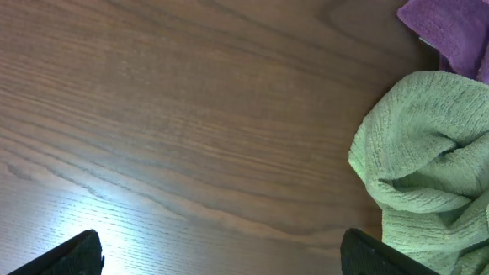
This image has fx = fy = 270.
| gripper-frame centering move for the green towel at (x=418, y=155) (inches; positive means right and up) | 8, -2 |
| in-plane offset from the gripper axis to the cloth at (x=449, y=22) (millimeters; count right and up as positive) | 235, 75 |
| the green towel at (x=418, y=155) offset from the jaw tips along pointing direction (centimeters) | 17 |
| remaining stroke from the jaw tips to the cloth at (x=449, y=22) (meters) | 0.24 |
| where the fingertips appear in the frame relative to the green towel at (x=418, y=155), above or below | below |
